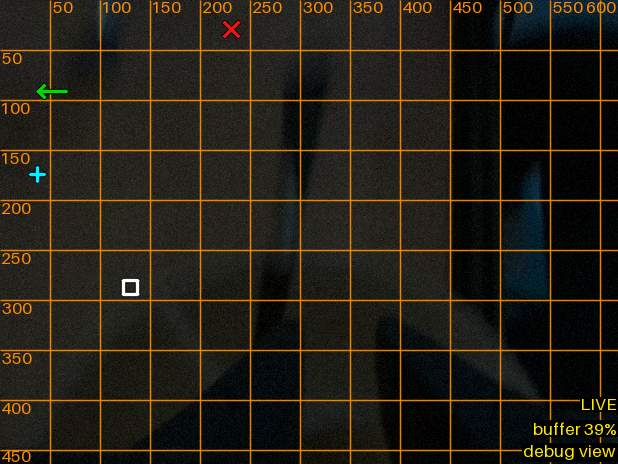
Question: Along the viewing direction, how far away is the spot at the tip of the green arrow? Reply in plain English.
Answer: The picture puts the spot at the tip of the green arrow at a depth of 23.7 centimetres.

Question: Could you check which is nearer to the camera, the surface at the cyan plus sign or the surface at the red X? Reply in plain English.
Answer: For the surface at the cyan plus sign versus the surface at the red X, closer to the camera is the surface at the cyan plus sign.

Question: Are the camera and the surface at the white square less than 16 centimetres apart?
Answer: No.

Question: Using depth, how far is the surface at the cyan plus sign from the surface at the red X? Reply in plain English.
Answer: The distance separating the surface at the cyan plus sign and the surface at the red X is roughly 12.8 centimetres.

